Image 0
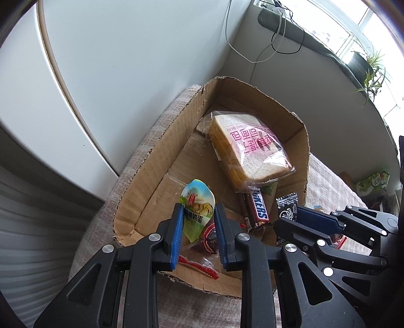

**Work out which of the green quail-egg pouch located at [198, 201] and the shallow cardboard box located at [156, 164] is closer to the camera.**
The green quail-egg pouch

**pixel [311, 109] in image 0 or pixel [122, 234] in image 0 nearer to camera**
Pixel [122, 234] in image 0

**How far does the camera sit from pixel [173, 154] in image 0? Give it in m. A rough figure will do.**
0.19 m

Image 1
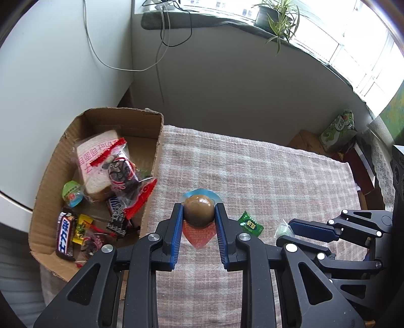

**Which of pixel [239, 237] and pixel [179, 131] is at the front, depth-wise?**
Pixel [239, 237]

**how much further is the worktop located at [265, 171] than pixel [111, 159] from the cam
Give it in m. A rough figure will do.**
0.12 m

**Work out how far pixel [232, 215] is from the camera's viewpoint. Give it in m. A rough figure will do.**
0.23 m

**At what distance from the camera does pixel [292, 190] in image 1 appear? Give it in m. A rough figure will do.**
0.27 m

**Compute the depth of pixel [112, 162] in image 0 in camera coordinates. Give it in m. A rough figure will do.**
0.16 m

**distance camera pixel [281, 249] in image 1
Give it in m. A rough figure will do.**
0.07 m

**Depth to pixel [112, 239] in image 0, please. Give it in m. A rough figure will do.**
0.15 m

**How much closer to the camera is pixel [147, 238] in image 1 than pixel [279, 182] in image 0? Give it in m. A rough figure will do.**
0.14 m

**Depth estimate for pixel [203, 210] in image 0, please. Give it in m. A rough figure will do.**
0.11 m

